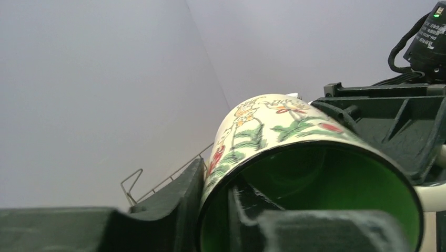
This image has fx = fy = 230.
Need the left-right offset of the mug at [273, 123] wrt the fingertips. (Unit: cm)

right by 3 centimetres

